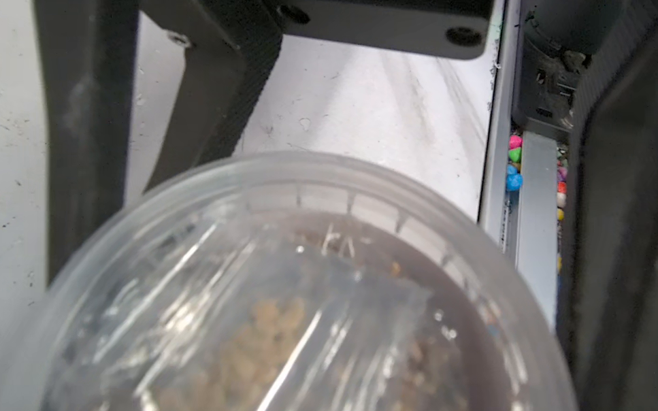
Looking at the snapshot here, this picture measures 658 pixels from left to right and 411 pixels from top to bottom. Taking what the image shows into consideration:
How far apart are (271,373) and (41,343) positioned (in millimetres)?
29

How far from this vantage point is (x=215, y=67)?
0.102 metres

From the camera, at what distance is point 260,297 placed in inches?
2.72

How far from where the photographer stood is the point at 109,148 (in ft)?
0.216

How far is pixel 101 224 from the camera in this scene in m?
0.068

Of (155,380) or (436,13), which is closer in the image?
(155,380)

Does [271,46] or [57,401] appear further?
[271,46]

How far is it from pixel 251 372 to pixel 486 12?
0.244 ft

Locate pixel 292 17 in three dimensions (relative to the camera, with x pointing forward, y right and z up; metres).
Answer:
(0.107, -0.009, 0.043)

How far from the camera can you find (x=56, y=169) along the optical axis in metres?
0.063

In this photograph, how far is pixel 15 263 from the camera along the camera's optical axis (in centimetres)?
21.4

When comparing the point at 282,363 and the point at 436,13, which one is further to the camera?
the point at 436,13

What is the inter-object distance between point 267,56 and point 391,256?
6.0 cm

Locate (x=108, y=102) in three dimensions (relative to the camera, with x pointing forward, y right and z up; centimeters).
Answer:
(6.4, -3.2, 1.4)

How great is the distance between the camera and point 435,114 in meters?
0.297

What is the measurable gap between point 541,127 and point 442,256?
257 mm

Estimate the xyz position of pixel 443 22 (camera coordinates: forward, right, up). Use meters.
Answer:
(0.092, 0.024, 0.036)

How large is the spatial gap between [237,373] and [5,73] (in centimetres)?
29.6

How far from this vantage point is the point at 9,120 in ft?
0.833

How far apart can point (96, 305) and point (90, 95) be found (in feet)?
0.087

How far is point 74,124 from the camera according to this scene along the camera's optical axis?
61 millimetres
